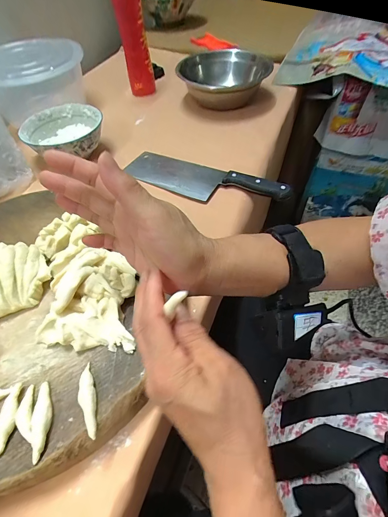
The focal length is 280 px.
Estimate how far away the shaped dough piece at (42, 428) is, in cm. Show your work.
Edge pixels: (49, 387), (31, 459)
Actual span across the view ≈ 6.2 cm
Span in pixels = sqrt((49 - 31)^2 + (459 - 387)^2) = 74 px
Depth = focal length * actual span / span in pixels = 280 * 6.2 / 74 = 23.5 cm
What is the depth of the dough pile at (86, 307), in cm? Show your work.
Edge pixels: (85, 248), (85, 350)
Actual span across the view ≈ 10.6 cm
Span in pixels = 350 - 248 = 102 px
Depth = focal length * actual span / span in pixels = 280 * 10.6 / 102 = 29.1 cm
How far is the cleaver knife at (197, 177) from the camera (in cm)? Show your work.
Edge pixels: (127, 166), (282, 200)
Actual span across the view ≈ 26.8 cm
Span in pixels = sqrt((282 - 127)^2 + (200 - 166)^2) = 159 px
Depth = focal length * actual span / span in pixels = 280 * 26.8 / 159 = 47.2 cm
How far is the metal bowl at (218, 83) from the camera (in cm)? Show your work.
Edge pixels: (175, 73), (274, 64)
Actual span across the view ≈ 21.5 cm
Span in pixels = sqrt((274 - 175)^2 + (73 - 64)^2) = 99 px
Depth = focal length * actual span / span in pixels = 280 * 21.5 / 99 = 60.8 cm
